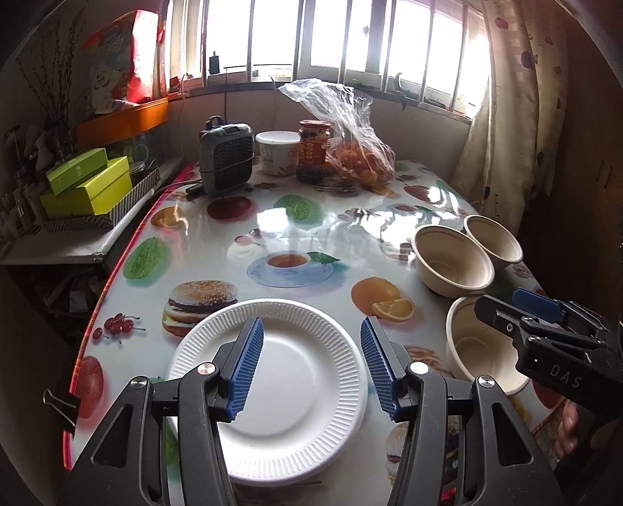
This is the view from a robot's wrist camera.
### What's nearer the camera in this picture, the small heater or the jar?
The small heater is the nearer one.

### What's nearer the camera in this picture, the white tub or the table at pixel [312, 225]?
The table is the nearer one.

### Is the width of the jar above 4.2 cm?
Yes

